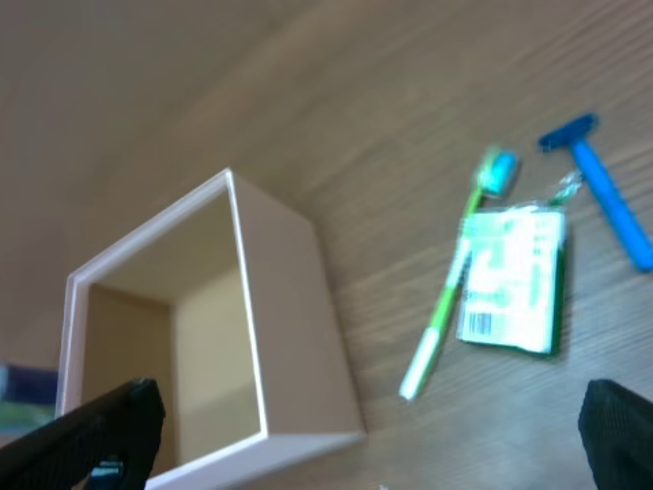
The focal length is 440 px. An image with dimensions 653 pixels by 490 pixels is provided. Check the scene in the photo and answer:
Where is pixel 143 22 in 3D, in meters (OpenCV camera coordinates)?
(-0.209, -0.256, 0.523)

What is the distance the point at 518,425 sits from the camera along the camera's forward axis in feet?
0.834

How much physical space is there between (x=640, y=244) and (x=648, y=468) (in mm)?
218

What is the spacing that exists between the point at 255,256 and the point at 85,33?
16.01 inches

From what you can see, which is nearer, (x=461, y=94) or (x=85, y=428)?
(x=85, y=428)

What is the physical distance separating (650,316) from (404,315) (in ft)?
0.506

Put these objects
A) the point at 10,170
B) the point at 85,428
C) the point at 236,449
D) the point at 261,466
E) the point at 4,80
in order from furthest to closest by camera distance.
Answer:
the point at 10,170
the point at 4,80
the point at 261,466
the point at 236,449
the point at 85,428

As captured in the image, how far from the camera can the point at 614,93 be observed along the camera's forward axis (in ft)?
0.950

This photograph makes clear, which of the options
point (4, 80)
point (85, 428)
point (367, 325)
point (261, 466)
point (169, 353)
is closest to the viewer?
point (85, 428)

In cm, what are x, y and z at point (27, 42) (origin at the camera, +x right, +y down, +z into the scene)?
(-33.4, -22.8, 52.3)

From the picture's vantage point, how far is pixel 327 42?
49.2 centimetres

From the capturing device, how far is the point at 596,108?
0.294 meters

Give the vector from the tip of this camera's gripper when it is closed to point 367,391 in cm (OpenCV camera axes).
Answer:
(2.2, 7.1, 22.3)

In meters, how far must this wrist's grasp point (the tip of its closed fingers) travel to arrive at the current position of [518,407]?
0.206

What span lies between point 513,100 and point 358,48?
191mm

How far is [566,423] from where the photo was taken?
240 millimetres

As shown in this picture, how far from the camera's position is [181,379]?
16.74 inches

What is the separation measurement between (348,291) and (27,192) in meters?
0.602

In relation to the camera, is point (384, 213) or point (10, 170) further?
point (10, 170)

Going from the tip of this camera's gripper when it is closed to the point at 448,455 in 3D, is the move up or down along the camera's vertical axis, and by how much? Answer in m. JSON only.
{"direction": "down", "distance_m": 0.098}

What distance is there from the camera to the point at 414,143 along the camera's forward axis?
0.373 metres

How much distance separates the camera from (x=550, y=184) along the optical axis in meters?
0.294

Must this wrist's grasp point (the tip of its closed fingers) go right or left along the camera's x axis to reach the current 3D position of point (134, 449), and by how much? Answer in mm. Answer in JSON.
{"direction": "left", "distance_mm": 46}

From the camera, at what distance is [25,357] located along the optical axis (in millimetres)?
606

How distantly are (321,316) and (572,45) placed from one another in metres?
0.283

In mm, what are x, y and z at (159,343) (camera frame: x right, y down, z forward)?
(-158, 94, 436)

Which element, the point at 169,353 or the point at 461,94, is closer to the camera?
the point at 461,94
